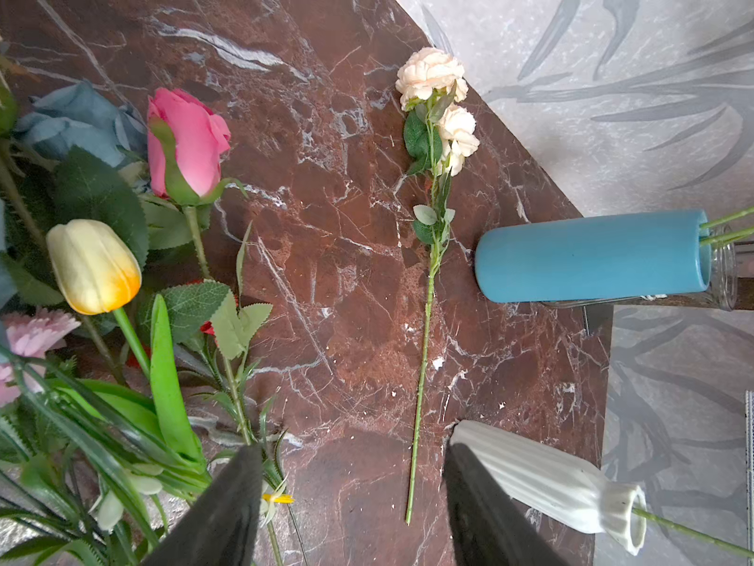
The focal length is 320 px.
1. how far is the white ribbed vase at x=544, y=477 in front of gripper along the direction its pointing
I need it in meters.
0.135m
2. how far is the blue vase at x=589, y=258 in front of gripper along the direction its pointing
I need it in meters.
0.245m
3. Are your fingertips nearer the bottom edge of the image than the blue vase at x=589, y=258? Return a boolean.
true
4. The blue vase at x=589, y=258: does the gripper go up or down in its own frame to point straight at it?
down
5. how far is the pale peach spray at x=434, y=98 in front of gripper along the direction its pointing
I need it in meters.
0.329m
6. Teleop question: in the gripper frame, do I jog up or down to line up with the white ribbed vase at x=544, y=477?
down
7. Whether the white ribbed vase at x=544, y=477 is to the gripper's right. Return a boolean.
true
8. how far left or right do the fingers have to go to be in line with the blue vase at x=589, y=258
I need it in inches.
right by 9.8in
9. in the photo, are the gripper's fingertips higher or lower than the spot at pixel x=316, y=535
higher
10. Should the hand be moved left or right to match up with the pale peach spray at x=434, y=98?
right
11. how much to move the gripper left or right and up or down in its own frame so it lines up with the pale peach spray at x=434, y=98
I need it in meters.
right by 0.088m / up by 0.098m
